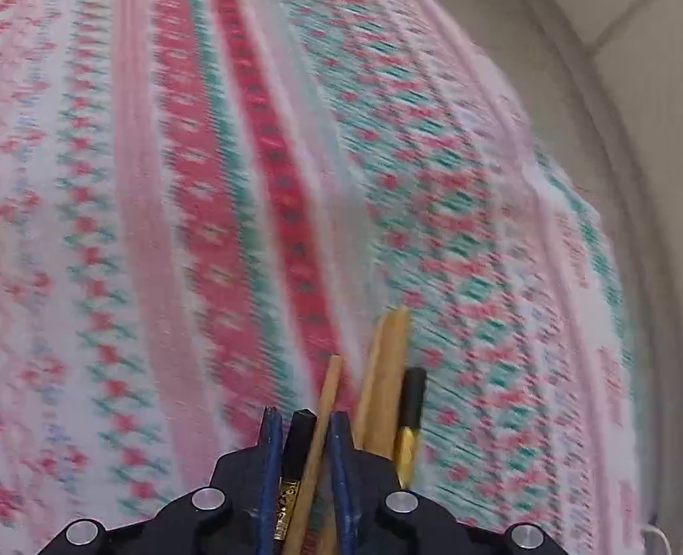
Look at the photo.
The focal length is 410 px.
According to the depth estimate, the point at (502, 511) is 14.3 cm from the camera.
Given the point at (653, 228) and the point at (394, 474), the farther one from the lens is the point at (653, 228).
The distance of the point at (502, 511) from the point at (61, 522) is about 17.5 cm.
